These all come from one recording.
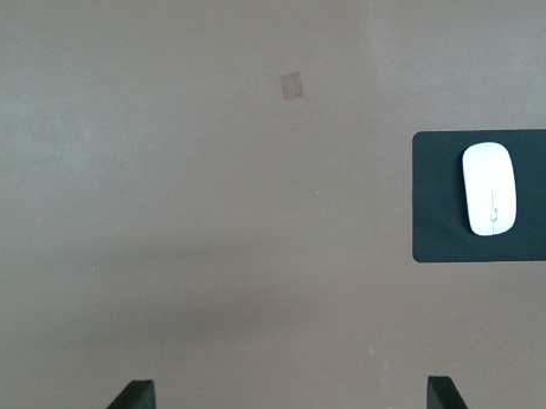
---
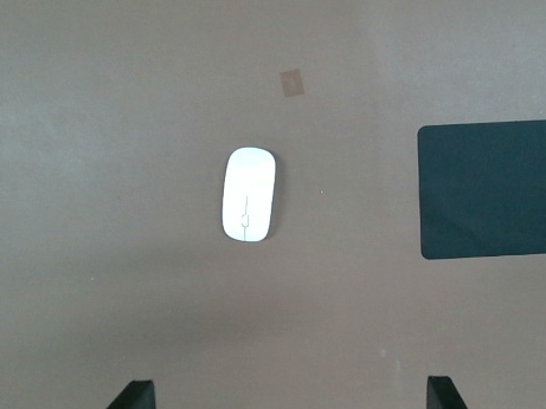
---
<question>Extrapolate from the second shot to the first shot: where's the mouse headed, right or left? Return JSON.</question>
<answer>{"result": "right"}</answer>
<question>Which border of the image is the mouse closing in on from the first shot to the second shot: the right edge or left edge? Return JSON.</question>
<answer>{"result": "left edge"}</answer>
